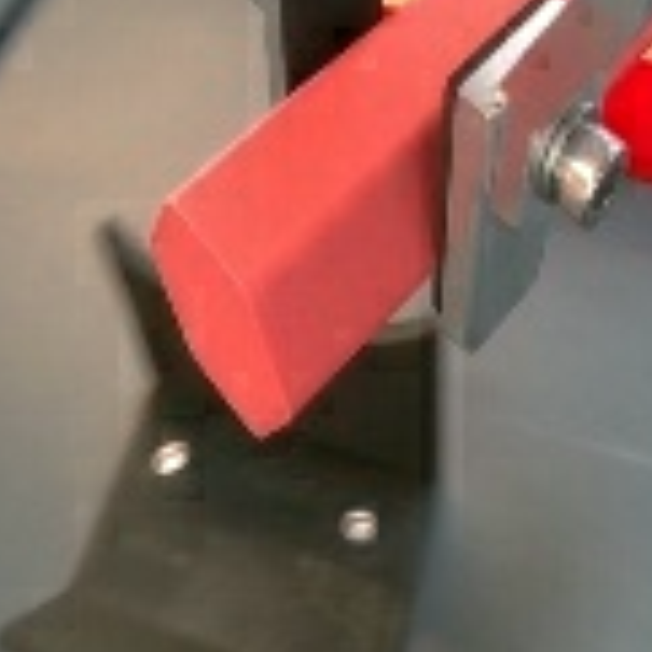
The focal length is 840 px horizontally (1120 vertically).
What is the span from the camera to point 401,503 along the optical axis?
12.06 inches

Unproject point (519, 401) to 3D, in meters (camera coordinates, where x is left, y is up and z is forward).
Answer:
(-0.077, -0.022, 0.329)

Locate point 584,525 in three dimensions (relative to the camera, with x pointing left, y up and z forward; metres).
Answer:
(-0.095, -0.055, 0.302)

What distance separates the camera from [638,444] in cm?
31.4

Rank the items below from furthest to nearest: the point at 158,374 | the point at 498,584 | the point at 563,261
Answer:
the point at 563,261, the point at 158,374, the point at 498,584

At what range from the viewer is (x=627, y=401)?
0.324 meters

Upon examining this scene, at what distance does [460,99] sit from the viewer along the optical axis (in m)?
0.111

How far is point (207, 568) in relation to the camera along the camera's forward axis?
11.92 inches

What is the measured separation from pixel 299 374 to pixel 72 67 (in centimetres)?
37.1

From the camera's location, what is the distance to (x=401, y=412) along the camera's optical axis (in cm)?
29.2

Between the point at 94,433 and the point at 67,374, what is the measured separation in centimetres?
2.8

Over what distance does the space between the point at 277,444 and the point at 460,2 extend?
0.673 ft

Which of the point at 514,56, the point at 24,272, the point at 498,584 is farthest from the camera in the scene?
the point at 24,272

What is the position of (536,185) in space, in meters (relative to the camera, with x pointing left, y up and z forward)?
(-0.029, 0.014, 0.115)

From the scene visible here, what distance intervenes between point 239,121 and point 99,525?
0.567 feet

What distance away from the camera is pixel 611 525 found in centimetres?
30.0

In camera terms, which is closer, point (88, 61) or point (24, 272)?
point (24, 272)

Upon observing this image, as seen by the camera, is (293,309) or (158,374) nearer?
(293,309)

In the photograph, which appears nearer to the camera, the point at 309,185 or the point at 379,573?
the point at 309,185

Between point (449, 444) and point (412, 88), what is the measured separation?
20.9 cm

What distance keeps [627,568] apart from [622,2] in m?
0.227

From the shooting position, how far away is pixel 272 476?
12.49 inches

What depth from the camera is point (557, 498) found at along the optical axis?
308mm
